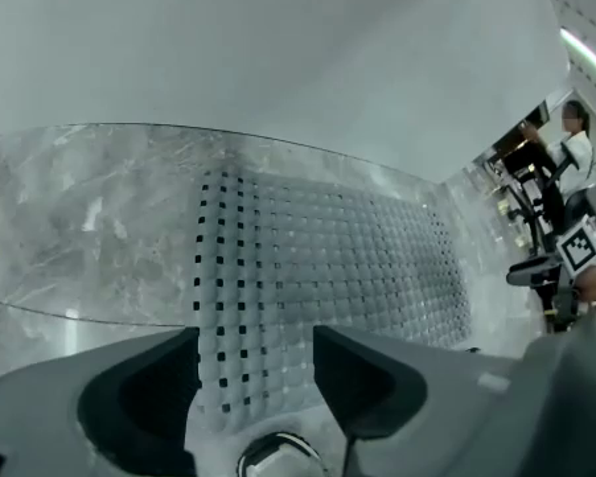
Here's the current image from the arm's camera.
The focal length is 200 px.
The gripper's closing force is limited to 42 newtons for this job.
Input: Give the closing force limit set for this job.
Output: 42 newtons
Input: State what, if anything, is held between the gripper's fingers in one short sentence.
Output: Nothing is visibly held between the gripper's fingers.
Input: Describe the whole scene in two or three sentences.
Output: A grey woven mat with small gaps in its weave lies on a shiny, marbled pale surface, with a plain pale surface behind it. Two dark-tipped gripper fingers reach in from the bottom of the view. At the right edge, a person sits in the background near some dark equipment and a black-and-white square marker.
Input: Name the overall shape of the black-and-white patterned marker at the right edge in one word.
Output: Square
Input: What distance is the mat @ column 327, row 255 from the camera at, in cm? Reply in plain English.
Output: From the lens, the mat @ column 327, row 255 is about 32.3 cm away.
